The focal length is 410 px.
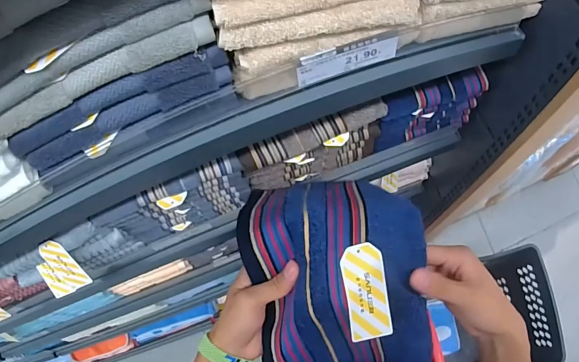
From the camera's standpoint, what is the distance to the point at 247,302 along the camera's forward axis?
381 mm

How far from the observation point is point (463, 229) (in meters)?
1.494

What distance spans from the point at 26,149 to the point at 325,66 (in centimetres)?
27.6

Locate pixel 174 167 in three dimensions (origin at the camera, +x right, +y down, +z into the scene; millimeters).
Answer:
(-121, -16, 417)

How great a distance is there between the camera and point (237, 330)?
1.260 ft

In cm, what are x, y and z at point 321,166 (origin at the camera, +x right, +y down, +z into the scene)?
(4.5, -2.1, 57.5)

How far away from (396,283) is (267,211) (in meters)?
0.154

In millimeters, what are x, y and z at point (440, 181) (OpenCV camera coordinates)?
(331, -4, 847)

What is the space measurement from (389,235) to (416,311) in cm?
7.4

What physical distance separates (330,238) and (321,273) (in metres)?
0.034

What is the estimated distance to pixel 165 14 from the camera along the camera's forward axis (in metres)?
0.262

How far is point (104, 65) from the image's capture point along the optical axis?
0.276 m

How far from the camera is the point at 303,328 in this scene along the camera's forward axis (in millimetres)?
367

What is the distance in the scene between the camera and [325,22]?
11.97 inches

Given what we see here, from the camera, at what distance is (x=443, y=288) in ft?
1.091

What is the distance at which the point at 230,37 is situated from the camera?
0.954ft
